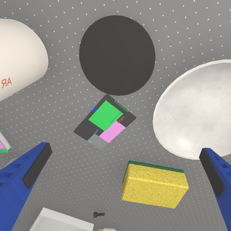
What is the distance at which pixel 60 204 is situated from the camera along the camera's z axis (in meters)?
0.357

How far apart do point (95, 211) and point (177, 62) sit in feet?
1.178

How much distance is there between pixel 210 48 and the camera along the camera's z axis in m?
0.157

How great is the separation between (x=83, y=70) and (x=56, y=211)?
1.153 ft

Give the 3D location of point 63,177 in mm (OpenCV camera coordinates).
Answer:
(-99, 119, 303)

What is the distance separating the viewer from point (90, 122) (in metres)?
0.227

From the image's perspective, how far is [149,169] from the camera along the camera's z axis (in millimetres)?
247

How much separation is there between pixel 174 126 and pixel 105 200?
23.2cm

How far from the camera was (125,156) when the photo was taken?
0.838 feet

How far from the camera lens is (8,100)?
0.737 feet

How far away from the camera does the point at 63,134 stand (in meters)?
0.246

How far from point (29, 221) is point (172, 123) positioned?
0.448 meters

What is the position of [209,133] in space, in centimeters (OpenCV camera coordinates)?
(13.4, 2.5, 20.6)

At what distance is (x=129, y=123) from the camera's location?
219 millimetres

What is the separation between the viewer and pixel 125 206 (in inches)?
13.20

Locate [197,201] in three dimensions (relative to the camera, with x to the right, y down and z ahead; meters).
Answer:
(0.168, 0.176, 0.300)

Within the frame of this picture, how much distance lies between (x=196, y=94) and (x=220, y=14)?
0.275ft
